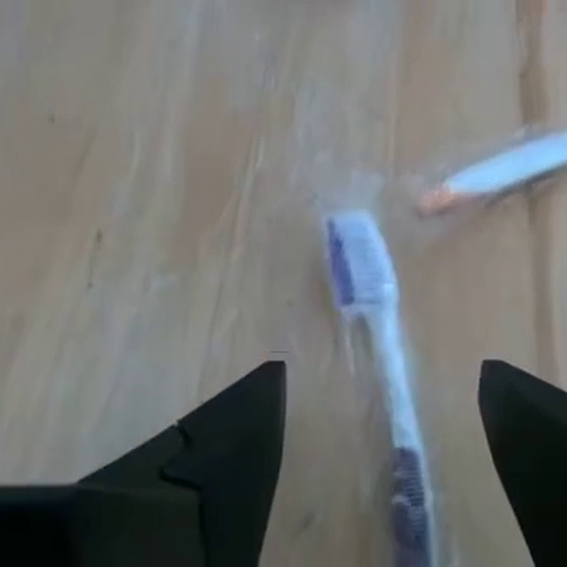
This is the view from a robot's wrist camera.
end effector tip to the purple-and-white wrapped toothbrush at x=375, y=340 distance: 3.5 cm
